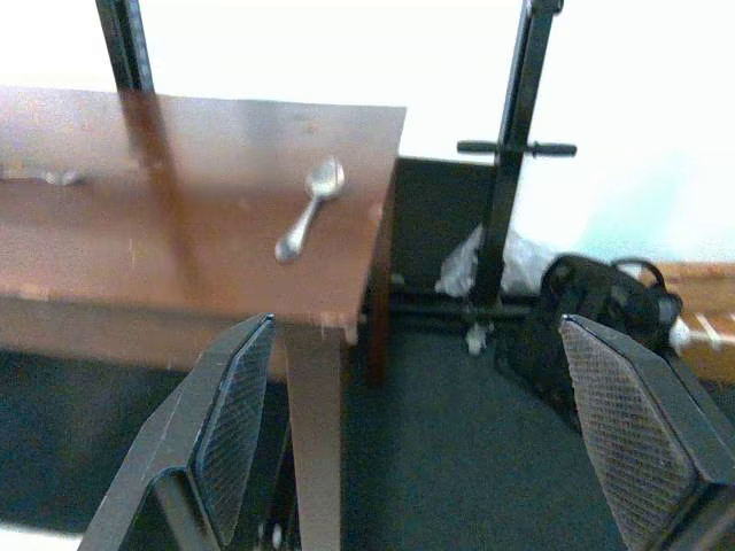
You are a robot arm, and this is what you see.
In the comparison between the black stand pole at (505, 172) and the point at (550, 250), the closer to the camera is the black stand pole at (505, 172).
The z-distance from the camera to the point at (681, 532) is 3.0 inches.
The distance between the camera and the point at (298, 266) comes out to 15.1 inches.
